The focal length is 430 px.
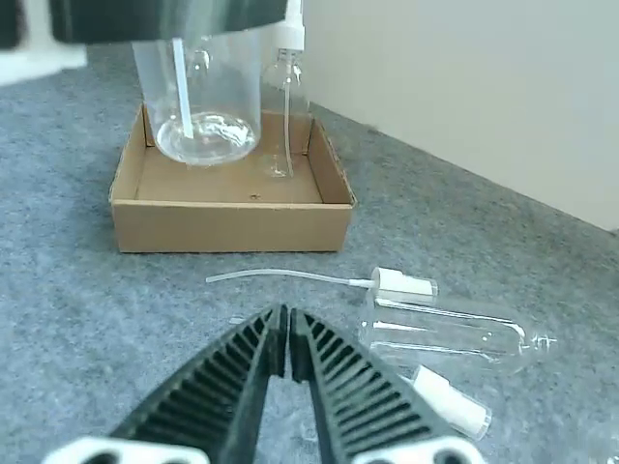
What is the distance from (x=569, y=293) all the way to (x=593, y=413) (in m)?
0.103

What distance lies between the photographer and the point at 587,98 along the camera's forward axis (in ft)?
1.223

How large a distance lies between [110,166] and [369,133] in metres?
0.268

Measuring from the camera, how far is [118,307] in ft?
0.818

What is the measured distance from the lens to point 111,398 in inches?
8.18

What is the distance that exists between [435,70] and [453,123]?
2.18 inches

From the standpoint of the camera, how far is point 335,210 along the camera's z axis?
28.9 cm

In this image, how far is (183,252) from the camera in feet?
0.951

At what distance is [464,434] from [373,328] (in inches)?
2.96

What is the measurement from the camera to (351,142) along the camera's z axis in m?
0.464

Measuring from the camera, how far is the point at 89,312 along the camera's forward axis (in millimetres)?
243

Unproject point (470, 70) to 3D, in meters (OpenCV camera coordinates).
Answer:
(0.143, -0.155, 0.417)

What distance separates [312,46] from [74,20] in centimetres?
45.0

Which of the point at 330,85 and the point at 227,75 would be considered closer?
the point at 227,75

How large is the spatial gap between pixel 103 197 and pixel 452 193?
299 millimetres

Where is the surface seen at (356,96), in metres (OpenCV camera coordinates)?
(0.041, -0.156, 0.498)

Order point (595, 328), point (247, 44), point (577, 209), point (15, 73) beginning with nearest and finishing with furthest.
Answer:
point (15, 73) < point (247, 44) < point (595, 328) < point (577, 209)

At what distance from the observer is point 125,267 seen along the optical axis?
27.4 cm

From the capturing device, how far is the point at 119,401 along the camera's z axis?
207mm

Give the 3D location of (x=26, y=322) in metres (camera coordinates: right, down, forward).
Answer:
(-0.156, 0.048, 0.232)

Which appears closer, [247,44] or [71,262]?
[247,44]

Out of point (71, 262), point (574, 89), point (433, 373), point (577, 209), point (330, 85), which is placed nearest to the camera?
point (433, 373)

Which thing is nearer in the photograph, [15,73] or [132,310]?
[15,73]
